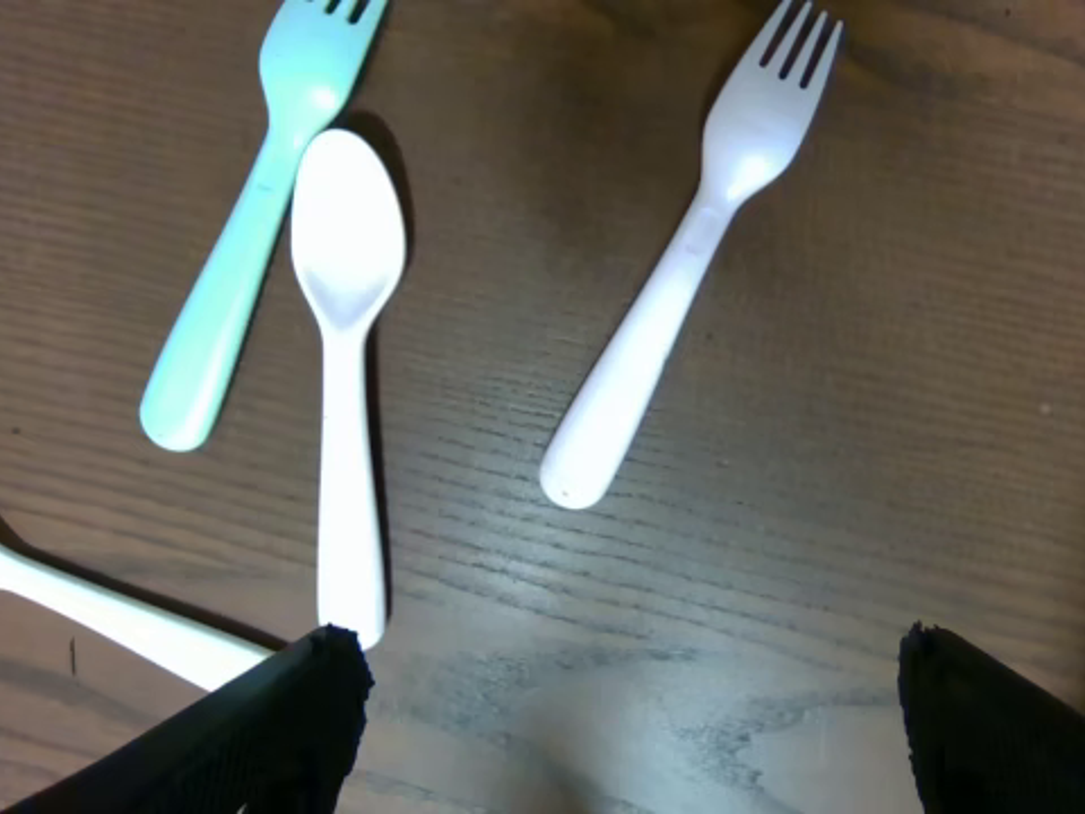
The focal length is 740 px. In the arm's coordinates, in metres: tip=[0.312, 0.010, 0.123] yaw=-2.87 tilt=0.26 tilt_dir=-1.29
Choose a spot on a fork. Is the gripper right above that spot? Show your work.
Fork: at (762, 111)
Spot straight below the gripper: (623, 437)
Error right in the picture: about 0.036 m
Error up in the picture: about 0.092 m
Picture right, in the arm's axes = (cos(yaw), sin(yaw)) = (cos(-2.87), sin(-2.87)) = (-0.963, -0.268)
Picture up, in the arm's axes = (-sin(yaw), cos(yaw)) = (0.268, -0.963)
Move = error right * picture right + error up * picture up = 0.036 * (-0.963, -0.268) + 0.092 * (0.268, -0.963) = (-0.010, -0.098) m
Target = tip + move = (0.312, 0.010) + (-0.010, -0.098) = (0.302, -0.088) m
Distance to move = sqrt((-0.010)^2 + (-0.098)^2) = 0.099 m
Lined up (within 0.02 m)? 0.099 >= 0.02, so no
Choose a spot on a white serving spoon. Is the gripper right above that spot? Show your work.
White serving spoon: at (351, 249)
Spot straight below the gripper: (623, 437)
Error right in the picture: about -0.078 m
Error up in the picture: about 0.055 m
Picture right, in the arm's axes = (cos(yaw), sin(yaw)) = (cos(-2.87), sin(-2.87)) = (-0.963, -0.268)
Picture up, in the arm's axes = (-sin(yaw), cos(yaw)) = (0.268, -0.963)
Move = error right * picture right + error up * picture up = -0.078 * (-0.963, -0.268) + 0.055 * (0.268, -0.963) = (0.090, -0.032) m
Target = tip + move = (0.312, 0.010) + (0.090, -0.032) = (0.402, -0.022) m
Distance to move = sqrt(0.090^2 + (-0.032)^2) = 0.096 m
Lined up (within 0.02 m)? 0.096 >= 0.02, so no
